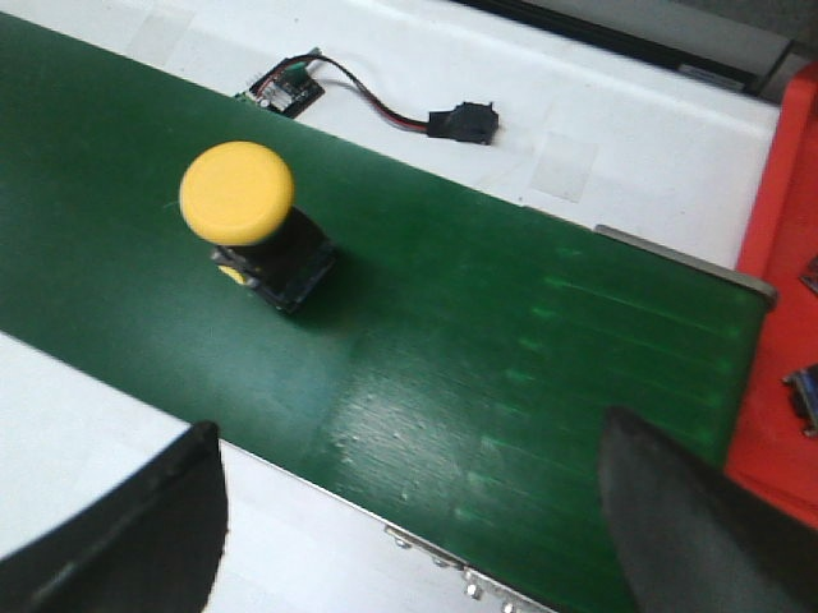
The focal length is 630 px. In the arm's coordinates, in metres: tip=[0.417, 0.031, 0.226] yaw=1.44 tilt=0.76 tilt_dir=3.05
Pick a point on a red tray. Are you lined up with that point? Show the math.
Red tray: at (773, 460)
Going straight down, the gripper lands at: (435, 512)
Error right in the image ≈ 0.160 m
Error up in the image ≈ 0.025 m
Image right, in the arm's axes = (cos(yaw), sin(yaw)) = (cos(1.44), sin(1.44)) = (0.130, 0.991)
Image up, in the arm's axes = (-sin(yaw), cos(yaw)) = (-0.991, 0.130)
Move = error right × image right + error up × image up = 0.160 × (0.130, 0.991) + 0.025 × (-0.991, 0.130) = (-0.004, 0.162) m
New position = tip + move = (0.417, 0.031) + (-0.004, 0.162) = (0.413, 0.193) m
Distance to move = √((-0.004)² + 0.162²) = 0.162 m
Lined up (within 0.02 m)? 0.162 ≥ 0.02, so no
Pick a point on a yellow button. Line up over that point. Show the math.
Yellow button: at (237, 192)
Going straight down, the gripper lands at: (435, 512)
Error right in the image ≈ -0.058 m
Error up in the image ≈ 0.090 m
Image right, in the arm's axes = (cos(yaw), sin(yaw)) = (cos(1.44), sin(1.44)) = (0.130, 0.991)
Image up, in the arm's axes = (-sin(yaw), cos(yaw)) = (-0.991, 0.130)
Move = error right × image right + error up × image up = -0.058 × (0.130, 0.991) + 0.090 × (-0.991, 0.130) = (-0.097, -0.046) m
New position = tip + move = (0.417, 0.031) + (-0.097, -0.046) = (0.320, -0.015) m
Distance to move = √((-0.097)² + (-0.046)²) = 0.107 m
Lined up to begin with (within 0.02 m)? 0.107 ≥ 0.02, so no
